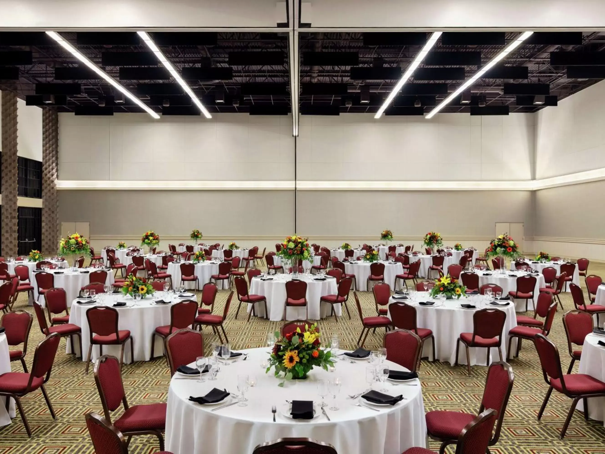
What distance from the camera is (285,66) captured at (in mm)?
16412

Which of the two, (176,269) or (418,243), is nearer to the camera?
(176,269)

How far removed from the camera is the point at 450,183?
2282 centimetres

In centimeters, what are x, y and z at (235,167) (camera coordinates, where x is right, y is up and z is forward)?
(-357, 314, 2270)

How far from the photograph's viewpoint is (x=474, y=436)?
2.50 m

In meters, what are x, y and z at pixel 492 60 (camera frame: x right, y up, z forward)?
(5.74, 5.02, 13.12)

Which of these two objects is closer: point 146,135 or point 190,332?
point 190,332

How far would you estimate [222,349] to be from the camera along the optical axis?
12.4ft

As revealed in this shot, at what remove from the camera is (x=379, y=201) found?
22901mm

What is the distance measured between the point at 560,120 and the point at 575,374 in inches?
799

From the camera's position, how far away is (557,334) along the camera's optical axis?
8.23m

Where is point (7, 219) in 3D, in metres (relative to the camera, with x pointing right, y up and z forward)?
(-13.43, 0.34, 19.35)

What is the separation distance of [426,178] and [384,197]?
2.40 meters

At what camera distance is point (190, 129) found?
22.7 m

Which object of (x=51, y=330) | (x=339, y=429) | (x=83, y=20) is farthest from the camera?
(x=83, y=20)

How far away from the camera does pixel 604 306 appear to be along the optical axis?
824 centimetres

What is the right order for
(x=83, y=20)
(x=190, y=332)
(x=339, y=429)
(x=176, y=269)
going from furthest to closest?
(x=176, y=269) → (x=83, y=20) → (x=190, y=332) → (x=339, y=429)

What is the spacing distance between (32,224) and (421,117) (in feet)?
69.9

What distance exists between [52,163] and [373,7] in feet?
65.6

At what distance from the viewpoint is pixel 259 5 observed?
8.44 meters

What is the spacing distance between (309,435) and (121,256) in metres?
15.5

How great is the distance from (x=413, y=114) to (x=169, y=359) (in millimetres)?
19273

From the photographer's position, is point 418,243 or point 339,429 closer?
point 339,429
